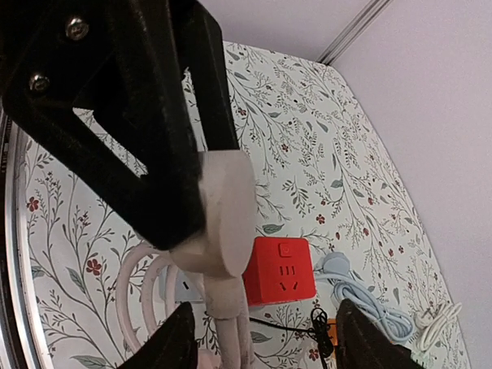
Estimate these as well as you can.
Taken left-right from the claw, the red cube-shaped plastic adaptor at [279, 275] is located 15 mm right.
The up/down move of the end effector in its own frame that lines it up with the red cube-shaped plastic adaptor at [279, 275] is 89 mm down.
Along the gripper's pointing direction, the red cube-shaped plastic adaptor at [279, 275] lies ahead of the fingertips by 106 mm.
